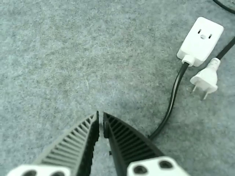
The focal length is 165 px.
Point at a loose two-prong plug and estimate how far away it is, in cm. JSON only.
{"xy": [205, 80], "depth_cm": 16.8}
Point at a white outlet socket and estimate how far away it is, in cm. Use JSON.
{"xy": [200, 41], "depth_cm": 17.3}
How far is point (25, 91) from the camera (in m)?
0.181
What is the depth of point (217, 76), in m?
0.180
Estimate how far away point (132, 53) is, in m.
0.194
